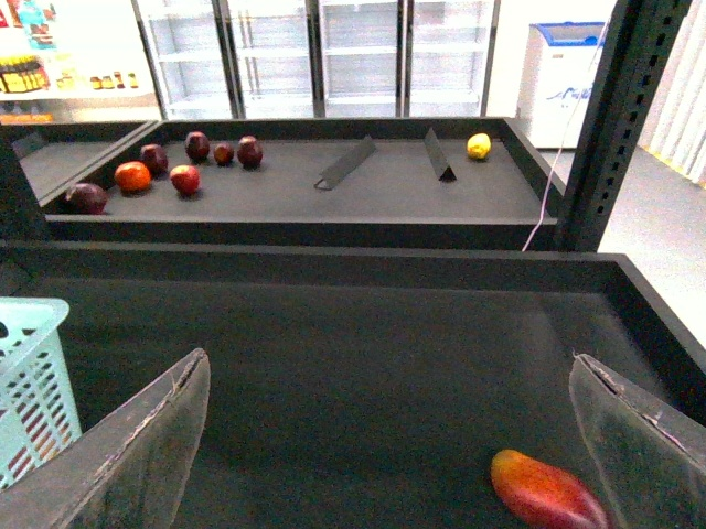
Comparing the surface at (288, 485) and the surface at (441, 377), the more distant object is the surface at (441, 377).
Of the surface at (494, 336) and the surface at (295, 451), nearest the camera position is the surface at (295, 451).
Checking the surface at (50, 266) against the surface at (640, 490), the one with less depth is the surface at (640, 490).
In camera coordinates, the surface at (438, 385) has a depth of 612mm.
